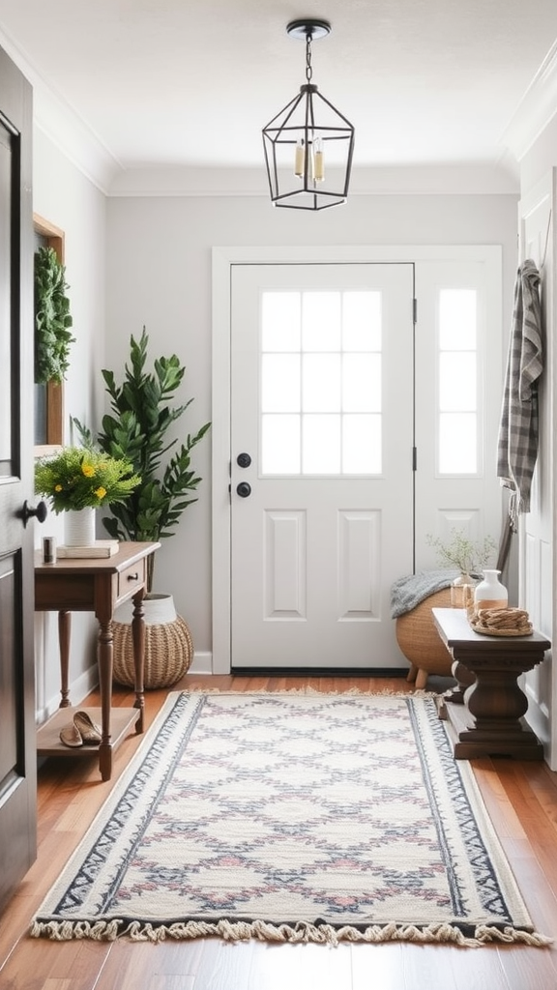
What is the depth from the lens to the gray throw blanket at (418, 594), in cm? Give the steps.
Edges: (390, 610), (455, 570)
Real size parallel to the image plane ≈ 37.0 cm
Apparent size = √((455 - 390)² + (610 - 570)²) = 76 px
Focal length ≈ 1040 px
Distance from the camera = focal length · real size / apparent size = 1040 · 37.0 / 76 = 506.3 cm
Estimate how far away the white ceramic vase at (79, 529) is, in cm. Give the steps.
Edges: (85, 507), (85, 546)
Real size parallel to the image plane ≈ 14.3 cm
Apparent size = 546 - 507 = 39 px
Distance from the camera = focal length · real size / apparent size = 1040 · 14.3 / 39 = 381.3 cm
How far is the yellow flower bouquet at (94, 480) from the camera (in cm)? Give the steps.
Edges: (34, 490), (139, 475)
Real size parallel to the image plane ≈ 38.4 cm
Apparent size = √((139 - 34)² + (490 - 475)²) = 106 px
Distance from the camera = focal length · real size / apparent size = 1040 · 38.4 / 106 = 376.8 cm
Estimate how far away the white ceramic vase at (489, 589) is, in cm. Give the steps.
Edges: (491, 569), (491, 609)
Real size parallel to the image plane ≈ 15.6 cm
Apparent size = 609 - 569 = 40 px
Distance from the camera = focal length · real size / apparent size = 1040 · 15.6 / 40 = 405.6 cm
